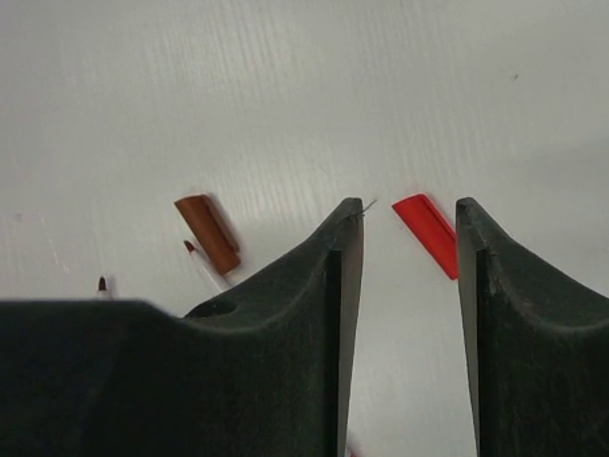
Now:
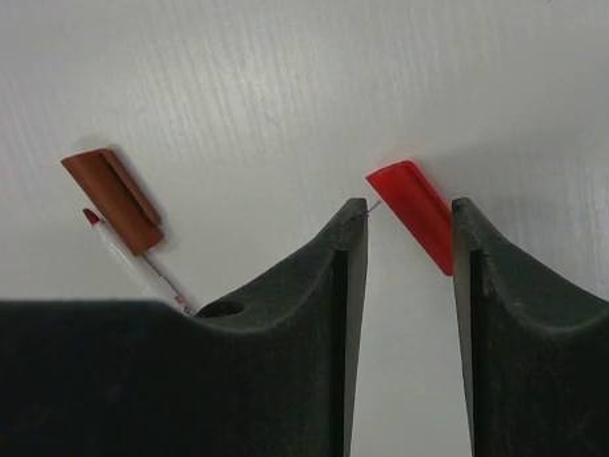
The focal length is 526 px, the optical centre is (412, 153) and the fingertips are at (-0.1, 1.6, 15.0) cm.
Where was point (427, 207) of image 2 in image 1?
[436, 227]
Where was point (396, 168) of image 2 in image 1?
[413, 199]
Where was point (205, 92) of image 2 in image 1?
[279, 152]
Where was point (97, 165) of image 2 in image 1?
[199, 206]
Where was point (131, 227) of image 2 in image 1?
[219, 251]
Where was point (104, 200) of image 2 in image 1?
[202, 232]
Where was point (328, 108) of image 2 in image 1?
[364, 159]
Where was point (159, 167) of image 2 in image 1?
[241, 208]
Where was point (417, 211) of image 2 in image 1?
[429, 230]
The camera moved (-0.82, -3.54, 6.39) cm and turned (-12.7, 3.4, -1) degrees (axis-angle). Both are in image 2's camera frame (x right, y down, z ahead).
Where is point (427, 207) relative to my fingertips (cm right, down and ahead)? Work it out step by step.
Match in image 1: (436, 227)
Lens distortion: small
With the camera's turn undone = (436, 227) rotated by (12.7, -3.4, 1) degrees = (404, 110)
Shift in y = 110 − 207 = -97 px
Pixels from centre = 110 − 153 = -43 px
Depth = (focal length × move down − pixels from centre × move ahead) ÷ shift = (526 × (-3.54) − (-43) × 6.39) ÷ (-97) = (-1862.04 − (-274.77)) ÷ (-97) = -1587.27 ÷ (-97) = 16.4 cm
Right of the camera = (x − centre x) × depth ÷ focal length = (427 − 412) × 16.4 ÷ 526 = 0.5 cm
Down from the camera = (y − centre y) × depth ÷ focal length = (207 − 153) × 16.4 ÷ 526 = 1.7 cm
Offset = (right, down, depth) − fingertips = (0.5, 1.7, 16.4) − (-0.1, 1.6, 15.0) = (0.6, 0.1, 1.4) cm
Between the fingers? maybe
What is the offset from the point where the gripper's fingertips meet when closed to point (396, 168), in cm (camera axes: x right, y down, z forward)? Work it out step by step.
Match in image 1: (413, 199)
Lens distortion: small
With the camera's turn undone = (413, 199) rotated by (12.7, -3.4, 1) degrees = (382, 82)
Shift in y = 82 − 168 = -86 px
Pixels from centre = 82 − 153 = -71 px
Depth = (focal length × move down − pixels from centre × move ahead) ÷ shift = (526 × (-3.54) − (-71) × 6.39) ÷ (-86) = (-1862.04 − (-453.69)) ÷ (-86) = -1408.35 ÷ (-86) = 16.4 cm
Right of the camera = (x − centre x) × depth ÷ focal length = (396 − 412) × 16.4 ÷ 526 = -0.5 cm
Down from the camera = (y − centre y) × depth ÷ focal length = (168 − 153) × 16.4 ÷ 526 = 0.5 cm
Offset = (right, down, depth) − fingertips = (-0.5, 0.5, 16.4) − (-0.1, 1.6, 15.0) = (-0.4, -1.1, 1.4) cm
Between the fingers? no
